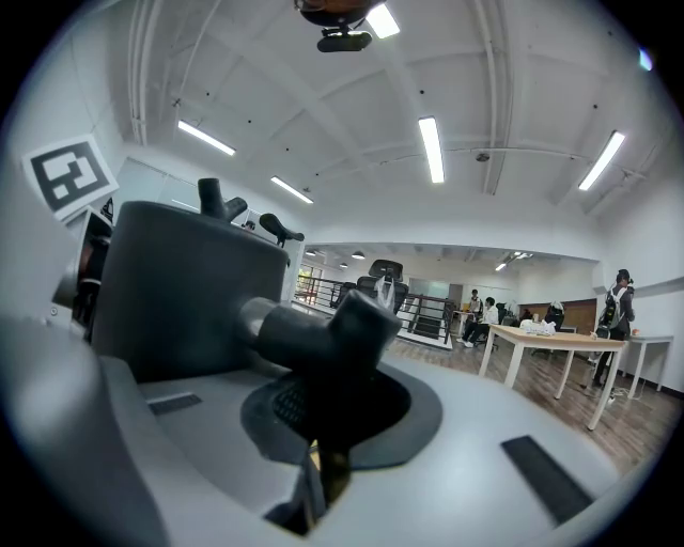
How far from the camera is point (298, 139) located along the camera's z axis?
3.214 meters

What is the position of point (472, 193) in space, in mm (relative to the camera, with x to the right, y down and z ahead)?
(3214, -1861, 3138)

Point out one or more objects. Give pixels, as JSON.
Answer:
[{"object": "handle", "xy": [320, 337]}]

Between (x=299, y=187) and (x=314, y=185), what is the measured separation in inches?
23.68

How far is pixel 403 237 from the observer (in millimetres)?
4077

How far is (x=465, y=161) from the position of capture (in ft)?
8.162

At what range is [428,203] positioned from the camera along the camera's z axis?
3.816 m

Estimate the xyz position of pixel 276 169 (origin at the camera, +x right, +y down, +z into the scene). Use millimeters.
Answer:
(-2065, -3099, 4337)

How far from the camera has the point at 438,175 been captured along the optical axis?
2275 millimetres

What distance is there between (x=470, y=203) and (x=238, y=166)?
6473 millimetres

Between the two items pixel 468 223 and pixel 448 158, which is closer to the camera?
pixel 448 158

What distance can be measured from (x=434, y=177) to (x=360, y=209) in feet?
9.379

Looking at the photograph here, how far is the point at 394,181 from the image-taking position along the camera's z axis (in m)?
3.877

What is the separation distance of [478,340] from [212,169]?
885.8cm

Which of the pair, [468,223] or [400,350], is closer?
[400,350]

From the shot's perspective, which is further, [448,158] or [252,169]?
[252,169]

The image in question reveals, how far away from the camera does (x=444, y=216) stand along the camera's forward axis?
3550 mm

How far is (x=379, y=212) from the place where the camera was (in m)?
4.610
